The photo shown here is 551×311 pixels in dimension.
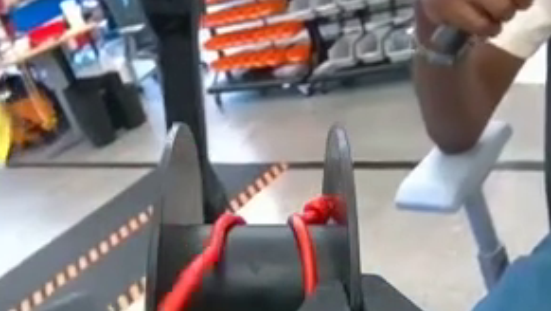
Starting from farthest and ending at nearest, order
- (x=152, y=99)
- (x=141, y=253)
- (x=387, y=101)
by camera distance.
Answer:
(x=152, y=99), (x=387, y=101), (x=141, y=253)

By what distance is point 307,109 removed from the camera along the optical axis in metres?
3.658

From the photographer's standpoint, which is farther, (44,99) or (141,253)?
(44,99)

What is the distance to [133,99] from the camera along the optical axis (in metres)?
4.587

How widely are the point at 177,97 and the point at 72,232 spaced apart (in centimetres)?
274.0

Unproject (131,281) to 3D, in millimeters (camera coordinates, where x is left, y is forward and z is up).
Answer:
(584, 2489, -514)

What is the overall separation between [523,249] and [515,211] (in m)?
0.228

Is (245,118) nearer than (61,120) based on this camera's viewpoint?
Yes

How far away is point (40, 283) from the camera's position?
275.7 centimetres

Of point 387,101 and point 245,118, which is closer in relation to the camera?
point 387,101

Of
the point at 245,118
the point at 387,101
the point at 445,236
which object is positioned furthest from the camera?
the point at 245,118

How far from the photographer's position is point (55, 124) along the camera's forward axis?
16.338 feet

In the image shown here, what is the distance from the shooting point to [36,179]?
435.6 centimetres

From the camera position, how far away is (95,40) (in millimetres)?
5007

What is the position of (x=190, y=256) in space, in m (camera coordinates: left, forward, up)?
(0.016, 0.116, -0.019)

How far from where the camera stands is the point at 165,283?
11.2cm

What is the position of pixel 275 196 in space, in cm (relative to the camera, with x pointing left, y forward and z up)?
(-0.2, 272.2, -18.4)

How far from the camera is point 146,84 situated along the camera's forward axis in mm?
5023

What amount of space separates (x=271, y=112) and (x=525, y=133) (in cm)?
170.9

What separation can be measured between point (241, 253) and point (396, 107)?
3.186 metres

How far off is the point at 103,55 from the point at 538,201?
12.632 feet

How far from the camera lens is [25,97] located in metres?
4.959

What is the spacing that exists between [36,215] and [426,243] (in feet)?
8.158
